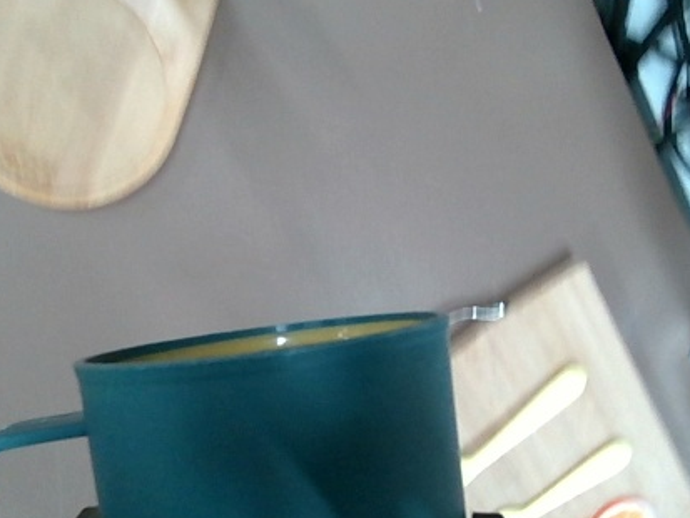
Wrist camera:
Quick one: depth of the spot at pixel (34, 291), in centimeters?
It's roughly 40.2 cm from the lens.
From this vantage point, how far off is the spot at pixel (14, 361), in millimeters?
About 409 mm.
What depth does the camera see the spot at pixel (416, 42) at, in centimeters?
Maybe 41.4 cm.
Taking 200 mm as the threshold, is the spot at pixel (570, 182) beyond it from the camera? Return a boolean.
True
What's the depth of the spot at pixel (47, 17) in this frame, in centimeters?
That's 36.5 cm.
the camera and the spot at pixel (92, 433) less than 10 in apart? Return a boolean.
True
